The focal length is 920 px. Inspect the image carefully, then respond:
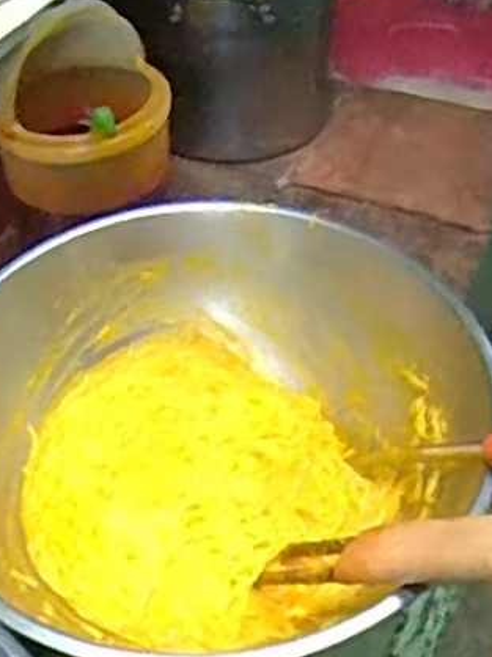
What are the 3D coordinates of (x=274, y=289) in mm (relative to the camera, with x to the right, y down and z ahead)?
(28, -39, 918)

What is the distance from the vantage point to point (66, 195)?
0.94m

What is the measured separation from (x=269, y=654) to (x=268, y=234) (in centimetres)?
42.6

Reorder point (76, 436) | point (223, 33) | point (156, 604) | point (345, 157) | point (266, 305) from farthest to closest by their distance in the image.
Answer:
point (345, 157)
point (223, 33)
point (266, 305)
point (76, 436)
point (156, 604)

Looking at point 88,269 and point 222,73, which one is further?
point 222,73

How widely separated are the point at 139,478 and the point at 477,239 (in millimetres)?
551

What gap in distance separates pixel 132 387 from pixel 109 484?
0.392 feet

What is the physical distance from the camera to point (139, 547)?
76.7 cm

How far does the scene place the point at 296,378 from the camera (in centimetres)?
93.2

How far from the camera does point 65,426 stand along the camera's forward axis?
2.783 feet

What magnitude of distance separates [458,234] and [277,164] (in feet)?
0.87

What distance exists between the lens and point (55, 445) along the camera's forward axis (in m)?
0.83

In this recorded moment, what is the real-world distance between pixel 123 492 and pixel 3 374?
16.7 centimetres

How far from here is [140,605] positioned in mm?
741

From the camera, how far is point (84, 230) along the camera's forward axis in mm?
879

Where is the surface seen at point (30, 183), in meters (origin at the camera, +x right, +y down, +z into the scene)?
(-0.221, -0.150, 0.936)

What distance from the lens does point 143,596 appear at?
74.6 cm

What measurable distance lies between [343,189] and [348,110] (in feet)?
0.36

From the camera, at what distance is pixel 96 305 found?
0.91m

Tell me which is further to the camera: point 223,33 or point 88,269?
point 223,33

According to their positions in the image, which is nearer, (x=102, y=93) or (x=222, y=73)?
(x=102, y=93)

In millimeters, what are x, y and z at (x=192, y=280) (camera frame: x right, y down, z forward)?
(-53, -49, 916)

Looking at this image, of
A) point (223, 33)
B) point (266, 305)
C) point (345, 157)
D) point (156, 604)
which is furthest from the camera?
point (345, 157)
